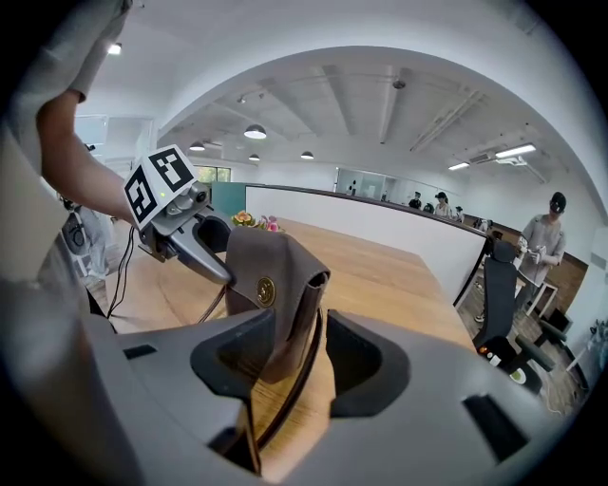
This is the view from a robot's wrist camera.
farther object (the spot at pixel (351, 168) | the spot at pixel (324, 124))	spot at pixel (351, 168)
farther object (the spot at pixel (180, 166) | the spot at pixel (401, 211))	spot at pixel (401, 211)
farther object (the spot at pixel (405, 199) | the spot at pixel (413, 237))	spot at pixel (405, 199)
